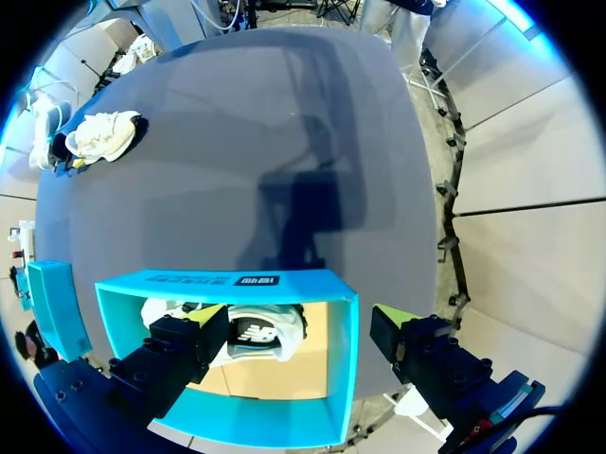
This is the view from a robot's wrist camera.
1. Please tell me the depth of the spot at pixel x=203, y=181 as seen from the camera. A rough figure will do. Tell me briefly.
About 32 centimeters from the camera.
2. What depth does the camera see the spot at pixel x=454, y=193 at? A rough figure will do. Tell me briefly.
I'd say 105 centimeters.
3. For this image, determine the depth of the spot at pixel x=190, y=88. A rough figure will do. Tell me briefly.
Its depth is about 32 centimeters.
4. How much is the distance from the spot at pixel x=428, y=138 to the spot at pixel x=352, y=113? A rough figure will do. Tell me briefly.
Looks like 128 centimeters.
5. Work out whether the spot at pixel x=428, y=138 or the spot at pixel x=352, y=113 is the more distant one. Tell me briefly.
Farther: the spot at pixel x=428, y=138
